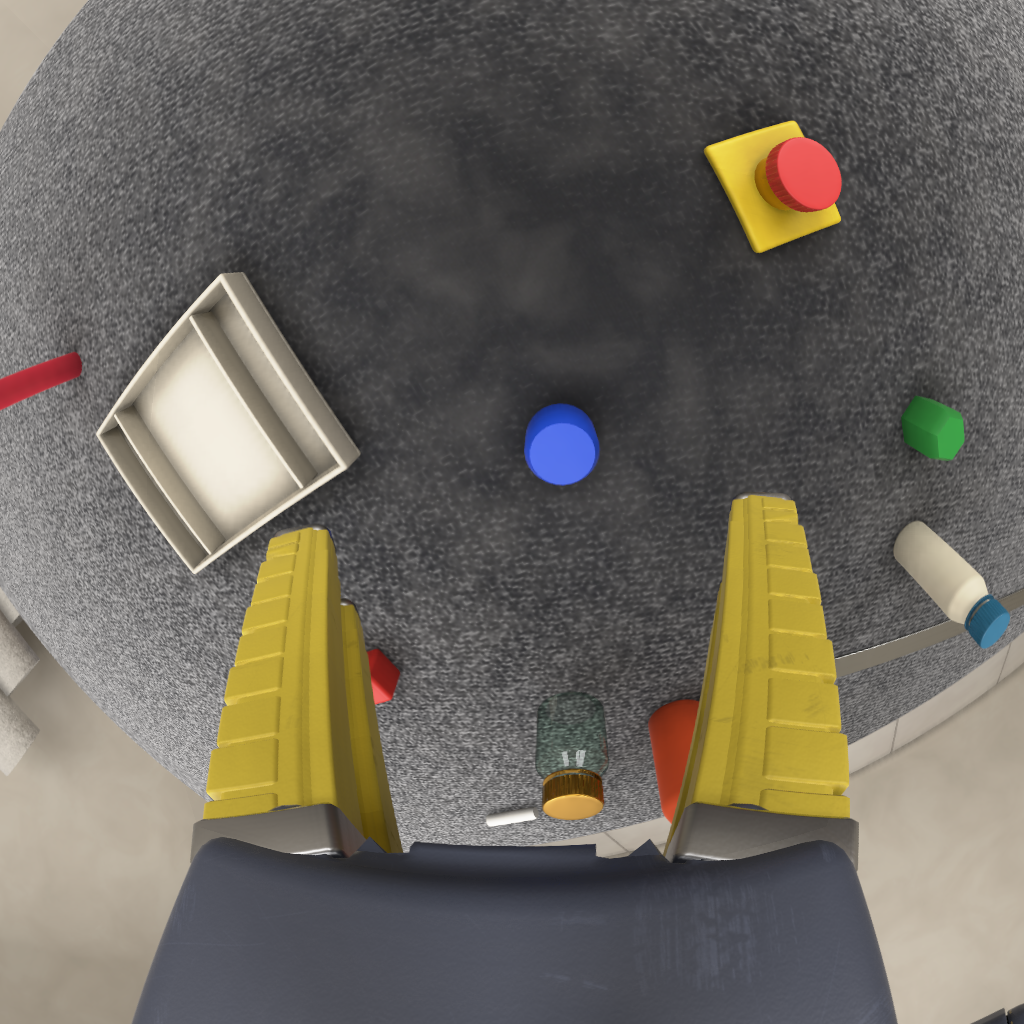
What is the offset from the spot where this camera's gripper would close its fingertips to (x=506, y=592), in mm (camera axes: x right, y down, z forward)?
(-10, 38, 172)

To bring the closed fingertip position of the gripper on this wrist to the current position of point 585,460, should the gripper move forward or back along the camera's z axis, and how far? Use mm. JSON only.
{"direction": "forward", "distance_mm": 94}

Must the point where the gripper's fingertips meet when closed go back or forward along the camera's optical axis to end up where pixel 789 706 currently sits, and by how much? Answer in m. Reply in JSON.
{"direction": "back", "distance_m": 0.086}

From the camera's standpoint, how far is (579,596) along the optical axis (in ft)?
1.035

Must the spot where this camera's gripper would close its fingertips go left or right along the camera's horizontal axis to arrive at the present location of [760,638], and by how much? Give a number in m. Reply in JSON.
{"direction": "right", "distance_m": 0.040}

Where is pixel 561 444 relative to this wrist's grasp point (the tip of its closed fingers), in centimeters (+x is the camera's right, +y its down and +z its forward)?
(1.9, -5.2, 9.0)

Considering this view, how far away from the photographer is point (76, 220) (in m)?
0.193

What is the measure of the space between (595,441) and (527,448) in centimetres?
3.6

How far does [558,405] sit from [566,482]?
1.71 inches

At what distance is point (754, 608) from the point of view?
0.083m

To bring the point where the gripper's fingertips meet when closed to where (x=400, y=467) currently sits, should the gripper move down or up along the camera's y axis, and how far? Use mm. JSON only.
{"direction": "up", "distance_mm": 45}

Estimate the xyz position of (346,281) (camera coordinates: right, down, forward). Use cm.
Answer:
(-9.2, -12.9, 22.7)

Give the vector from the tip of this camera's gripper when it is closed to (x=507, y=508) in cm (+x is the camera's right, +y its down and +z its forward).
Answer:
(-0.9, -2.0, 14.1)

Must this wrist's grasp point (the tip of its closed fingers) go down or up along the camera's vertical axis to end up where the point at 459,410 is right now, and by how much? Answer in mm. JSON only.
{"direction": "up", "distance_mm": 75}

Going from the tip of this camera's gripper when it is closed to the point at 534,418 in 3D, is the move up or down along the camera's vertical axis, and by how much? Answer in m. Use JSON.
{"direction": "up", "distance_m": 0.069}

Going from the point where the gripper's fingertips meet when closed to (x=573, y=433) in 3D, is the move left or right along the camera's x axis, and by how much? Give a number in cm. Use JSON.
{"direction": "right", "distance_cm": 2.5}

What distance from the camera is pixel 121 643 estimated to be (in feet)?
1.328

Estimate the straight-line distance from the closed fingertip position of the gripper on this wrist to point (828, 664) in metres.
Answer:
0.095

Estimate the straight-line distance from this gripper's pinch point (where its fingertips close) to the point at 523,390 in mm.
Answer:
136
